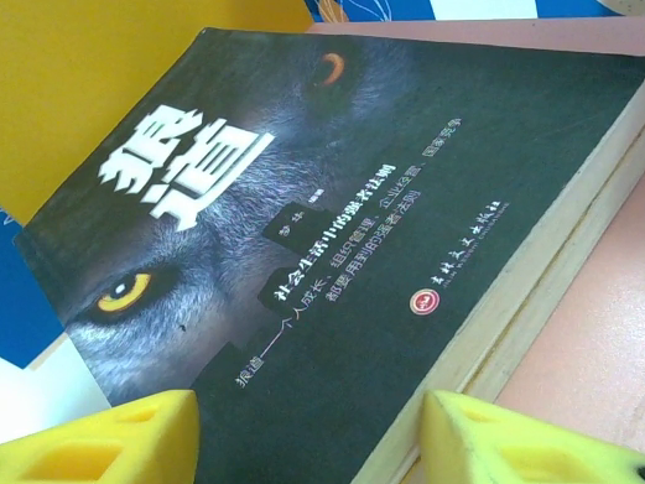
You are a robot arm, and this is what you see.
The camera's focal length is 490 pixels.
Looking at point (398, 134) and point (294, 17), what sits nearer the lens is point (398, 134).
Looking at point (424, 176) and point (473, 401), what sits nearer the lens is point (473, 401).
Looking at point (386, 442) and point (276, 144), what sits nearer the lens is point (386, 442).
